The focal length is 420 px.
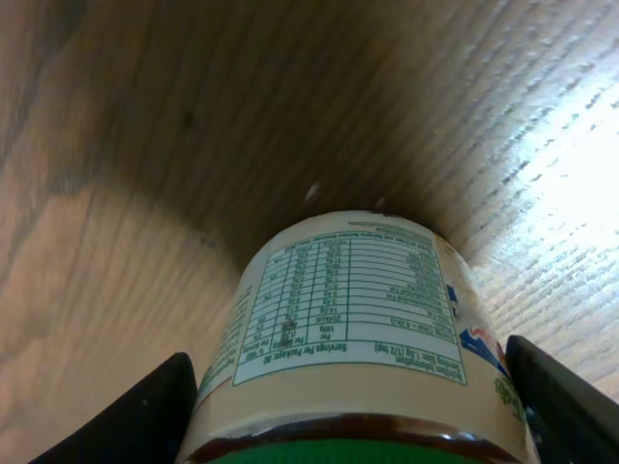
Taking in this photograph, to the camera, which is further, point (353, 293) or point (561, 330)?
point (561, 330)

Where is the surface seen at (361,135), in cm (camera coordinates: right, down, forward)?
(1.3, -2.3, 10.0)

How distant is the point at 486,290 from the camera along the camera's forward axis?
0.381 feet

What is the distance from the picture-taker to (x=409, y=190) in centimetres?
10.4

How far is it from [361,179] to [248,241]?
40mm

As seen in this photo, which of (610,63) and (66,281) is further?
(66,281)

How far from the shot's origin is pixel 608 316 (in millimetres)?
112

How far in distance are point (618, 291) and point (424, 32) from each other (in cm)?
8.6

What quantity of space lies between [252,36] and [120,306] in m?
0.106

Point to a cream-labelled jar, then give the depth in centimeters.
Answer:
[355, 324], 7.5 centimeters

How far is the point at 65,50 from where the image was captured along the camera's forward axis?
0.104 m

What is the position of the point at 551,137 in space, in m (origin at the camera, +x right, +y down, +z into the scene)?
(0.054, -0.021, 0.089)

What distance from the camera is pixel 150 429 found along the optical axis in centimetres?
7.6

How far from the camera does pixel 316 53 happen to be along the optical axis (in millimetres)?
91

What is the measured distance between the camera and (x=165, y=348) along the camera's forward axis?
6.34 inches

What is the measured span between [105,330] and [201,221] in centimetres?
7.2

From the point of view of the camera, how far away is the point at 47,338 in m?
0.173

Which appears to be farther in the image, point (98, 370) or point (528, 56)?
point (98, 370)
